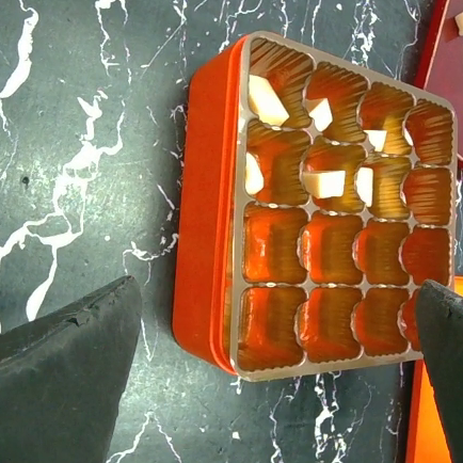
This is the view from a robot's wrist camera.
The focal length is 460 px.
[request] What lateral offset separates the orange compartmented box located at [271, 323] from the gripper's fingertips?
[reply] Left: 5 millimeters.
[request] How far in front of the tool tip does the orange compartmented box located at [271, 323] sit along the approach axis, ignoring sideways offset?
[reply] 53 millimeters.
